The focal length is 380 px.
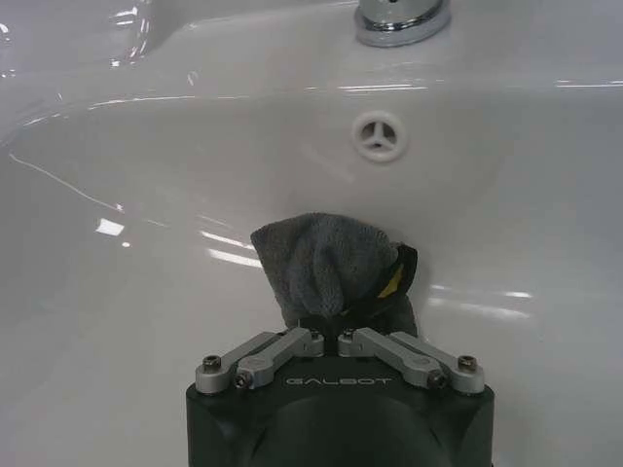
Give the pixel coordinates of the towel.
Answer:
(331,268)

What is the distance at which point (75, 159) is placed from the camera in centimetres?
26.2

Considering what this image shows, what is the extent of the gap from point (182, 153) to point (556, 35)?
8.24 inches

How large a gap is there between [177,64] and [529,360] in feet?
0.899

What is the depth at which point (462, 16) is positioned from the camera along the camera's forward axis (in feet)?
0.632

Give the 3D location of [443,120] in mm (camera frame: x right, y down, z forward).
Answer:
(64, -54, 174)

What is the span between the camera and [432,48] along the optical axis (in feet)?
0.606

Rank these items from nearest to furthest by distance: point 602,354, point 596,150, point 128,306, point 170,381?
point 596,150, point 602,354, point 170,381, point 128,306

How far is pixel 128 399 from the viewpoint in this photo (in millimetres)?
252

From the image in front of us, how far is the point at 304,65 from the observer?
0.208 m

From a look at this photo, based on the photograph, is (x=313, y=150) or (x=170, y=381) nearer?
(x=313, y=150)

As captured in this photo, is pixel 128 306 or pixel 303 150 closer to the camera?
pixel 303 150

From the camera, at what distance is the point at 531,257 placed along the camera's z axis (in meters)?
0.189

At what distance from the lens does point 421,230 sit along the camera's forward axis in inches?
8.25

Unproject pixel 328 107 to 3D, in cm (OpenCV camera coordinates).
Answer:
(1.2, -6.6, 19.2)

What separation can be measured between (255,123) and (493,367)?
18.4 cm

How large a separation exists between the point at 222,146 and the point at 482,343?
186 mm

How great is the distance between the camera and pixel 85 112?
0.252m
